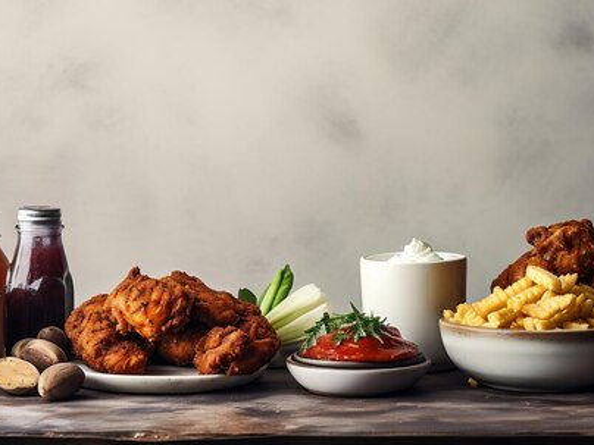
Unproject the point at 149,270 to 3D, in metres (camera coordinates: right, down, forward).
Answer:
(-0.53, 0.18, 4.27)

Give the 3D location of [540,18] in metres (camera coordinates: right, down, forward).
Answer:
(0.84, -0.71, 4.00)

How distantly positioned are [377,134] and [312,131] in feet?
0.75

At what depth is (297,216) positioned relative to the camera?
419 cm

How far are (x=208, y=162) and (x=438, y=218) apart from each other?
2.77 feet

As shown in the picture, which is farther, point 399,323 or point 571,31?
point 571,31

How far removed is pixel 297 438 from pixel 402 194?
2.38 meters

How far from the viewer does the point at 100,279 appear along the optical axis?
14.0ft

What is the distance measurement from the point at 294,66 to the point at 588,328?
2.27m

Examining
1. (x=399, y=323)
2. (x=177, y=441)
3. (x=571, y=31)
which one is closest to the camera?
(x=177, y=441)

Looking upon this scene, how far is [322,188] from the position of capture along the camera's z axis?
4.17 m

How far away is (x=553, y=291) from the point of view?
6.79ft

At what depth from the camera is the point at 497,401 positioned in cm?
204

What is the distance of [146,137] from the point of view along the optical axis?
4.19 m

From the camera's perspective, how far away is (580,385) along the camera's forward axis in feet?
6.76

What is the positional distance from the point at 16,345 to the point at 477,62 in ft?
7.45

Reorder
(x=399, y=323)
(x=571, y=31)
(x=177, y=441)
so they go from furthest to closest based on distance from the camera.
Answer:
(x=571, y=31) > (x=399, y=323) > (x=177, y=441)

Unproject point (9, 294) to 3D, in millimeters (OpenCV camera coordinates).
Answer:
(-572, 143, 2361)

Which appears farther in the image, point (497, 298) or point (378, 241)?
point (378, 241)

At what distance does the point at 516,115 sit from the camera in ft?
13.3

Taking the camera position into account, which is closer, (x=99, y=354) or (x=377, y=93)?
(x=99, y=354)

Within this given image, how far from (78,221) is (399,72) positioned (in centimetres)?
127

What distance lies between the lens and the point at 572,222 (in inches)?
89.4
